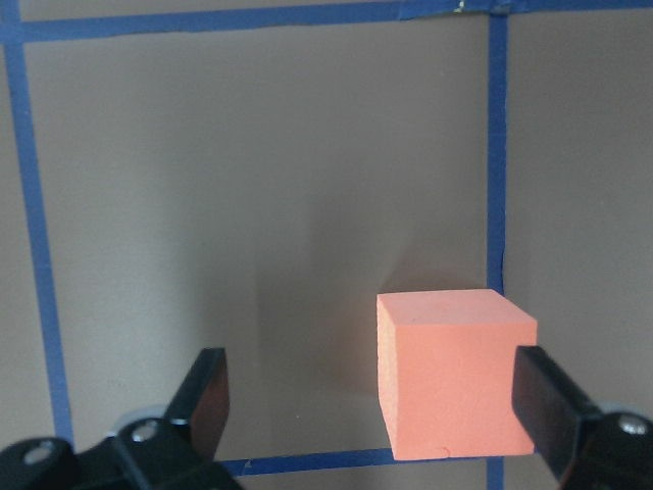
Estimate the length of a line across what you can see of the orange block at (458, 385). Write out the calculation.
Physical span ≈ 8.1 cm
Endpoints: (455, 290), (461, 456)
Span in pixels = √((461 - 455)² + (456 - 290)²) = 166 px
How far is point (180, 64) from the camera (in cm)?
23.9
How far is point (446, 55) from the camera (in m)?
0.242
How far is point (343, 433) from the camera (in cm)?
26.7
